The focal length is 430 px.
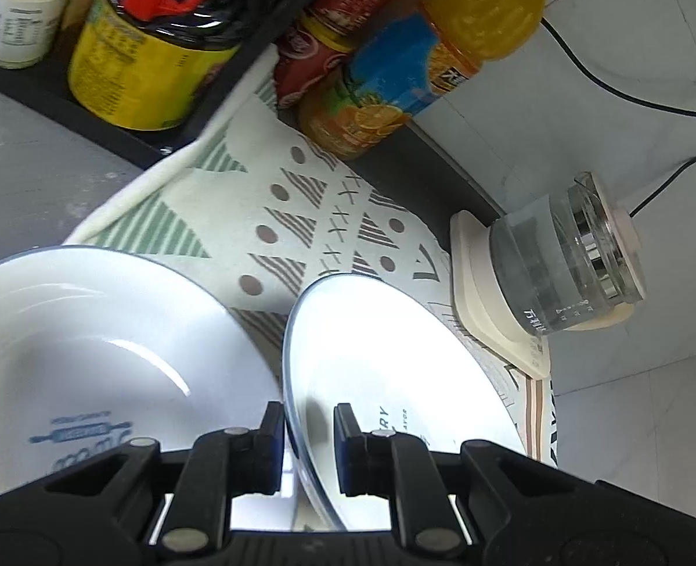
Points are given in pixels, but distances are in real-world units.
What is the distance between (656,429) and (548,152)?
828 mm

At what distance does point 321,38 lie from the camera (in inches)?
12.34

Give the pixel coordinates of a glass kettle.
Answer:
(555, 264)

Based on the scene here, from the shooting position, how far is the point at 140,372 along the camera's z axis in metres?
0.205

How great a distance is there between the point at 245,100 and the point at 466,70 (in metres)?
0.175

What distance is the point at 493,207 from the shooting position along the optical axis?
541 mm

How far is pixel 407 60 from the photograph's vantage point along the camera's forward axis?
12.15 inches

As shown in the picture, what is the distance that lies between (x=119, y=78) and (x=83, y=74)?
0.032 metres

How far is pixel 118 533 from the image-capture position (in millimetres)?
52

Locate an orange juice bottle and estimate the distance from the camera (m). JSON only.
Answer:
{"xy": [432, 52], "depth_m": 0.297}

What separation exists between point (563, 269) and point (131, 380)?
385 millimetres

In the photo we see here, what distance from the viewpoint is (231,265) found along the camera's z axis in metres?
0.284

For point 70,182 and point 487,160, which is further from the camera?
point 487,160

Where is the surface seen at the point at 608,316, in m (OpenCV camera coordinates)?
(0.341, 0.038, 0.489)

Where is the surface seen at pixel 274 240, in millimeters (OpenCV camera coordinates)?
(-54, -32, 318)

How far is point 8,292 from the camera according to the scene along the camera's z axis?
0.159 m

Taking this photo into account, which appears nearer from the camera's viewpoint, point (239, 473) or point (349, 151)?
point (239, 473)

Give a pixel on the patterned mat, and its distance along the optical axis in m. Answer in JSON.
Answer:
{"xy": [211, 203], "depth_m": 0.290}

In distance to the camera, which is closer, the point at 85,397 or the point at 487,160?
the point at 85,397

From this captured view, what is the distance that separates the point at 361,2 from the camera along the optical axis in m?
0.292
